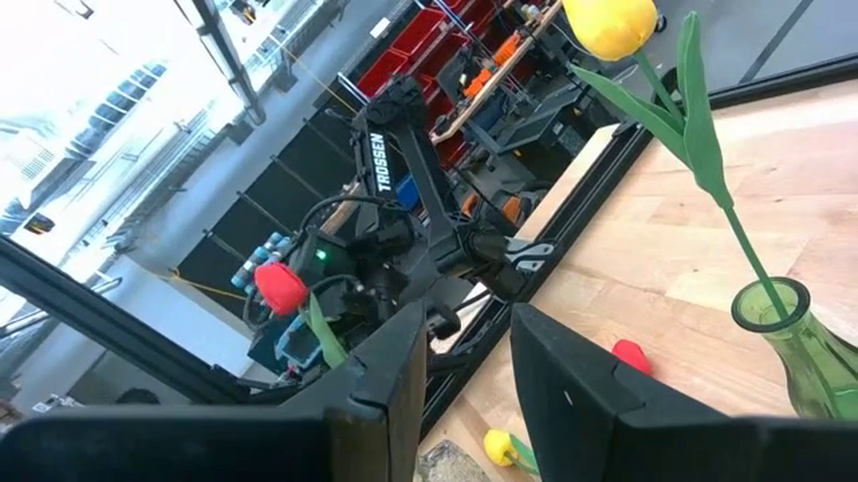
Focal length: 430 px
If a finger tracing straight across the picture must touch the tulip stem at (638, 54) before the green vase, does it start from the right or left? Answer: Left
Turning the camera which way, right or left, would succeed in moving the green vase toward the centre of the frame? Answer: Right
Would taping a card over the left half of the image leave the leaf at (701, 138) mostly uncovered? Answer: Yes
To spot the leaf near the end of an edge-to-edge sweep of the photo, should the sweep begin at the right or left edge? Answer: Left
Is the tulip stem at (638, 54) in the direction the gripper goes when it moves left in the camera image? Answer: No
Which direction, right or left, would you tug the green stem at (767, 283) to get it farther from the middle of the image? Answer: Right
